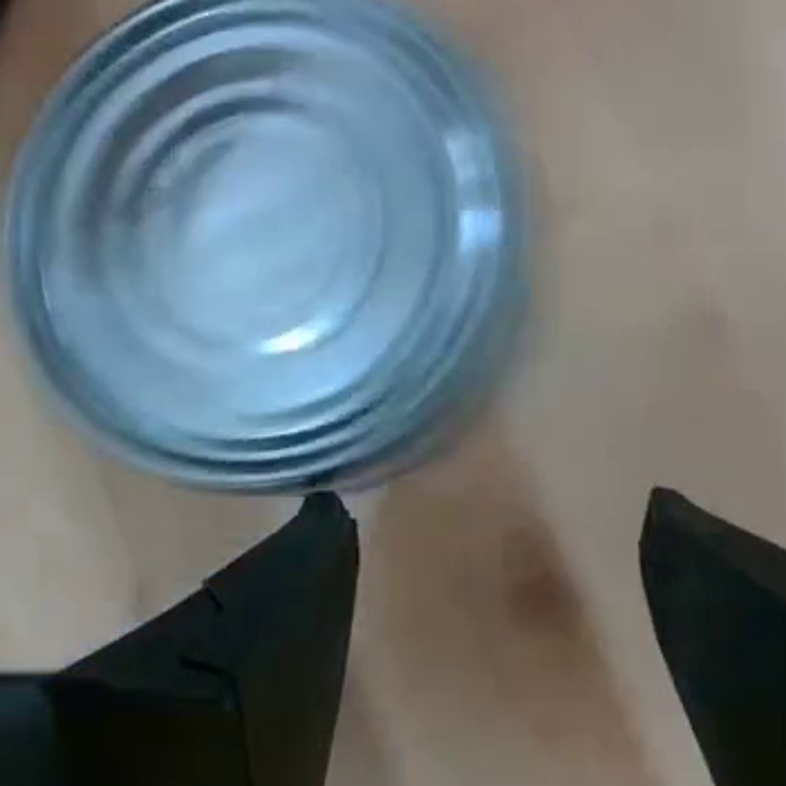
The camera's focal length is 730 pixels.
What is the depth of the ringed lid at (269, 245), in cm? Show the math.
True span ≈ 9.8 cm
Endpoints: (5, 245), (520, 245)
Apparent span = 520 - 5 = 515 px
Depth = focal length · true span / apparent span = 730 · 9.8 / 515 = 13.9 cm
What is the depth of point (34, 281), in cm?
13.6
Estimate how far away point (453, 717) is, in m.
0.128
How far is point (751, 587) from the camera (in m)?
0.074
